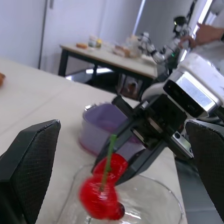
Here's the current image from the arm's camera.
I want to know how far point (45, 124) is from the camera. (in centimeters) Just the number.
8.4
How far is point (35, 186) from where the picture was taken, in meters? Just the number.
0.069
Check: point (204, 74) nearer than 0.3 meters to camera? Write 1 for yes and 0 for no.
1
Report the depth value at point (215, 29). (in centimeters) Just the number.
90.6
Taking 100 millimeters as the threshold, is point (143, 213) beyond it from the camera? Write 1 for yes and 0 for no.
1
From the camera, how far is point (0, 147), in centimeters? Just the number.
33.8
